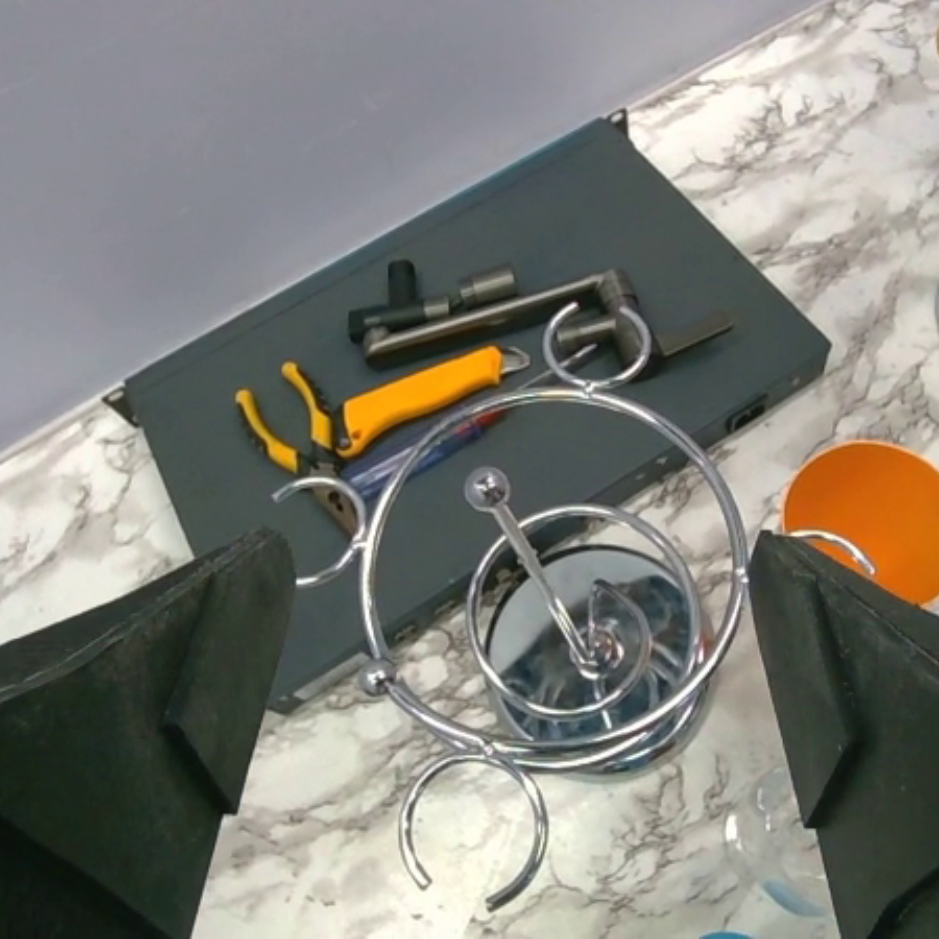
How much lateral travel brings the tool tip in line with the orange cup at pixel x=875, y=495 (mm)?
right: 170mm
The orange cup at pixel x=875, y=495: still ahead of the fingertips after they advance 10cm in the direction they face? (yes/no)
yes
